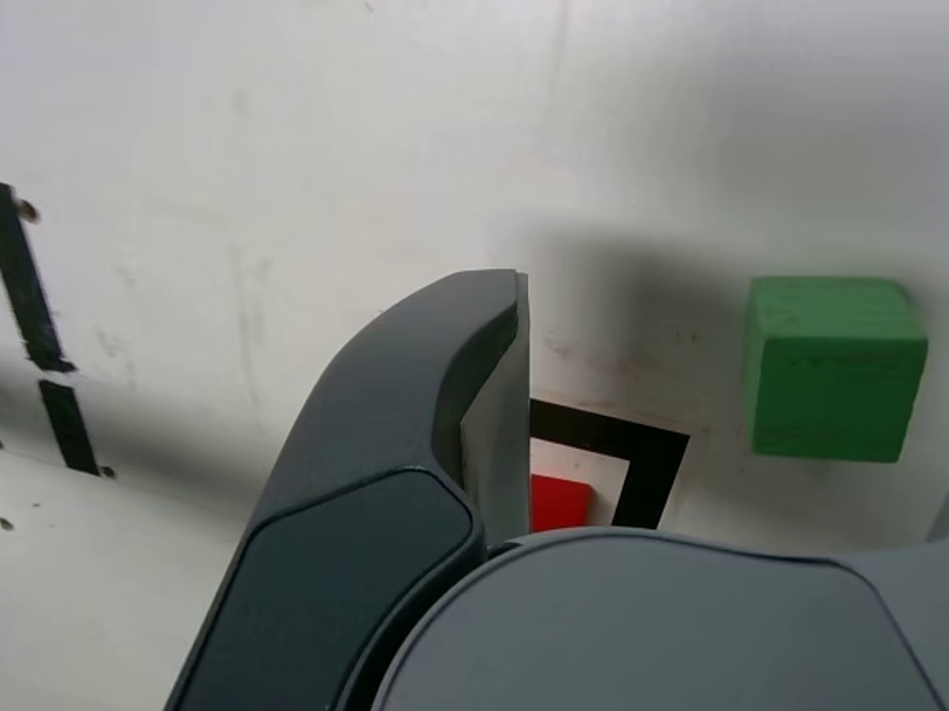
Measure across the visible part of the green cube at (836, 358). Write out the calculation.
True size: about 5.3 cm
Endpoints: (836, 277), (836, 457)
Size in pixels = 457 - 277 = 180 px
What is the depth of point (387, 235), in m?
0.224
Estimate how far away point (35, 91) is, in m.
0.225
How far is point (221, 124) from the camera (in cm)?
21.6
